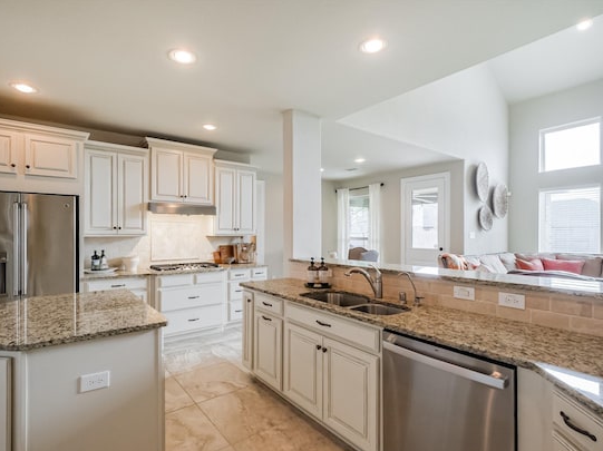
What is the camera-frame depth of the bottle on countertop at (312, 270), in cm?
270.3
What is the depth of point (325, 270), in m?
2.695
